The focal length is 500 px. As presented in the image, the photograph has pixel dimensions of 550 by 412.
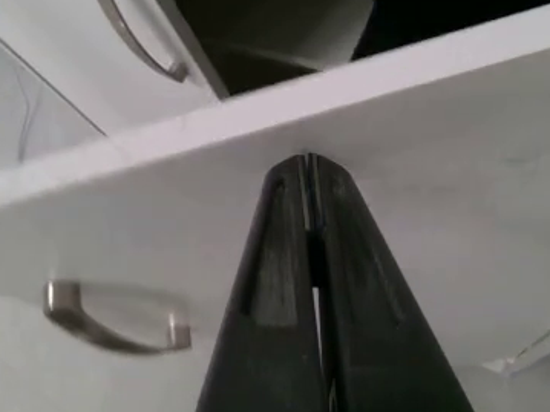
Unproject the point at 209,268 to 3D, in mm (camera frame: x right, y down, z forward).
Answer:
(-25, 23, 188)

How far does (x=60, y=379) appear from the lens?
1087mm

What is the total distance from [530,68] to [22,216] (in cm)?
12.6

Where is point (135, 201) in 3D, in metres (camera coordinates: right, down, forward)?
(-0.037, -0.001, 0.133)

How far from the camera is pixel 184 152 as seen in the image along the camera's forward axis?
115 mm

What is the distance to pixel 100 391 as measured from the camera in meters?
1.05

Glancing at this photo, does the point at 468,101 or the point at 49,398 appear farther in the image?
the point at 49,398

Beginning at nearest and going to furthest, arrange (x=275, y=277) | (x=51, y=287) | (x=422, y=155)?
(x=275, y=277)
(x=422, y=155)
(x=51, y=287)

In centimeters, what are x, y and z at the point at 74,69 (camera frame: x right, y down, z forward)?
(-18.3, -12.4, 45.2)

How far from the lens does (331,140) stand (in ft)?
0.38

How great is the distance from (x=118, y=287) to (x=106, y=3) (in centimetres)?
16.4

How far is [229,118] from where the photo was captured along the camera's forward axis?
114mm

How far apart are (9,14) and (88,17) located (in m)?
0.11

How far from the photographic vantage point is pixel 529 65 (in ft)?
0.33

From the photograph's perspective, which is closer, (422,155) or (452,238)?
(422,155)

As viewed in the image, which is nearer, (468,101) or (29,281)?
(468,101)

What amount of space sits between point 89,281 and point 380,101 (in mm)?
128

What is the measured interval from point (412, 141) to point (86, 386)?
1112mm

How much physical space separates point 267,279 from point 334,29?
35.3 centimetres

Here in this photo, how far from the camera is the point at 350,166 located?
129 millimetres

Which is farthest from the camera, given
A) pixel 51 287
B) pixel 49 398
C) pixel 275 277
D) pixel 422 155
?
pixel 49 398

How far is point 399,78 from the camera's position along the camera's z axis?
0.10m

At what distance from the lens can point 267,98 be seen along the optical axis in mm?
112
